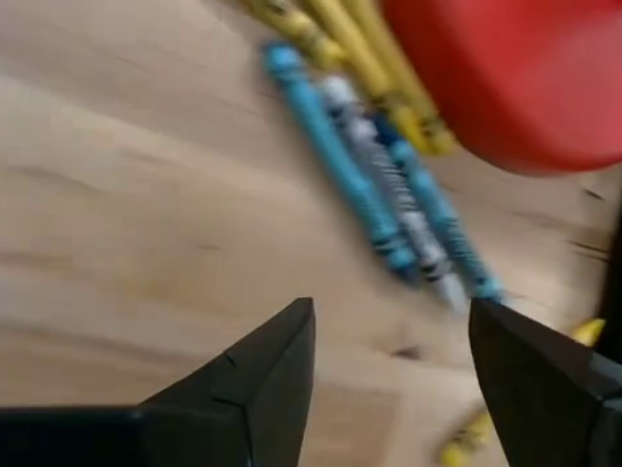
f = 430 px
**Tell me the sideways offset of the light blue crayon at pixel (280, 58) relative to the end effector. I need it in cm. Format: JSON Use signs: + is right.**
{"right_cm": -3.5}

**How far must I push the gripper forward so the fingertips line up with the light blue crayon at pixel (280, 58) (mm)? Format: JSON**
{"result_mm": 46}

